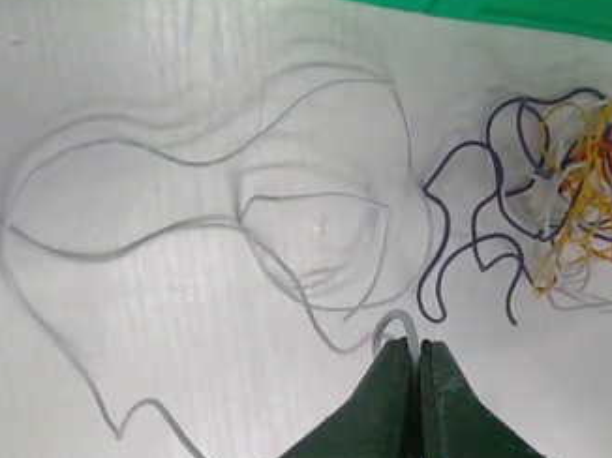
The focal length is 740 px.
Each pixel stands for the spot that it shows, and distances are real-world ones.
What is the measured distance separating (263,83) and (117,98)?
0.048 m

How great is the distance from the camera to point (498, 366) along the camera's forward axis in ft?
1.148

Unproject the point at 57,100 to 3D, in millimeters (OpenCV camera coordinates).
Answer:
(-76, -40, 247)

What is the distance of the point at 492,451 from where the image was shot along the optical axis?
84 mm

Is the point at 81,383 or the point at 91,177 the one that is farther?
the point at 81,383

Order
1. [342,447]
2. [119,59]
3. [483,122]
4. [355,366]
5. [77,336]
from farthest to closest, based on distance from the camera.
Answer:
[355,366] > [483,122] > [77,336] > [119,59] > [342,447]

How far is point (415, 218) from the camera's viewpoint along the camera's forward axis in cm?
30.5

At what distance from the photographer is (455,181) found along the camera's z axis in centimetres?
30.4

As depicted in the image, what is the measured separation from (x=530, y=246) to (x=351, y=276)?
0.289 ft

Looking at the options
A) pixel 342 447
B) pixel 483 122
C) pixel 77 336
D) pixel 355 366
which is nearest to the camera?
pixel 342 447

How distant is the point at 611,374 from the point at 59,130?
29.7 centimetres

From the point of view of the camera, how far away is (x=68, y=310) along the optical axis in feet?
0.894

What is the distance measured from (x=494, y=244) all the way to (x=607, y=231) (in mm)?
63

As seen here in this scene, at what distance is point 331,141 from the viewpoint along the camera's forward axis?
28.0cm

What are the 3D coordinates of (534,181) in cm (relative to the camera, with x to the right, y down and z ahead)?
(10.1, -2.1, 31.6)

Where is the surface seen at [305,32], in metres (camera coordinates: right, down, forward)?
(0.000, -0.068, 0.263)

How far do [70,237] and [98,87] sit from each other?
52 mm

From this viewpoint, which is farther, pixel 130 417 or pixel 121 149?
pixel 130 417

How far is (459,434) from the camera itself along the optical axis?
9.0 cm

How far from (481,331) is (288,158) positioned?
0.130m

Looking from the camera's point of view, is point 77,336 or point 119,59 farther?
point 77,336

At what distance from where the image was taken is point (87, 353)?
281 mm

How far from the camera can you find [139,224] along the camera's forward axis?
0.269 meters
